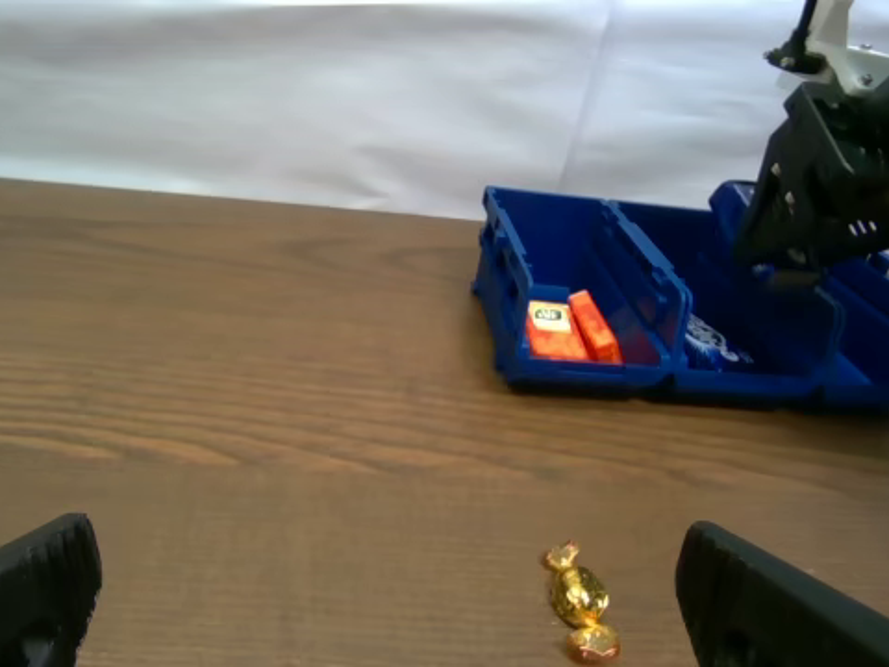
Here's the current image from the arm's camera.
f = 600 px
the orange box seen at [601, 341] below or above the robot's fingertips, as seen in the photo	above
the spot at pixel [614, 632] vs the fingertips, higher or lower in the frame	lower
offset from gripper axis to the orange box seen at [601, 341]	14 centimetres right, 11 centimetres down
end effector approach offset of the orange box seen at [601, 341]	29 centimetres
